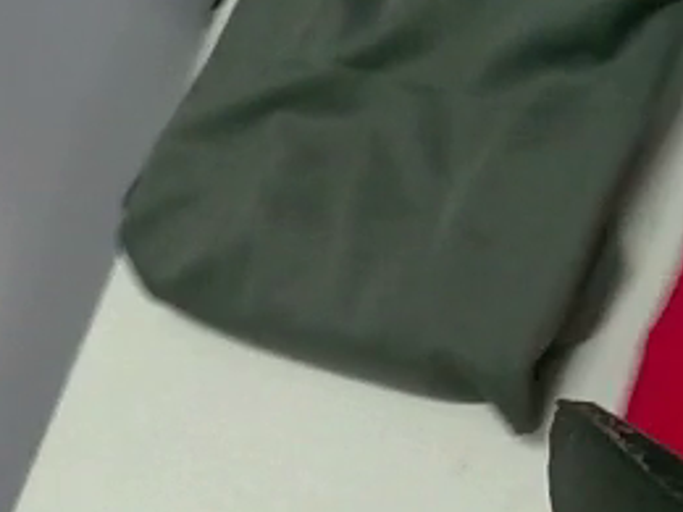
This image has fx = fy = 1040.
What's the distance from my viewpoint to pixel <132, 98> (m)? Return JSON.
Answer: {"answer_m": 0.569}
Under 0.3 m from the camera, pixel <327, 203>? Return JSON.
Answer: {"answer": false}
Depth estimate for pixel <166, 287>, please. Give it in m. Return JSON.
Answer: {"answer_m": 0.460}
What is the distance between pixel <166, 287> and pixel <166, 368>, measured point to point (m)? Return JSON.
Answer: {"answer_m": 0.045}
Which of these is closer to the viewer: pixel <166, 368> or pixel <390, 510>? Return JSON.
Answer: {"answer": "pixel <390, 510>"}
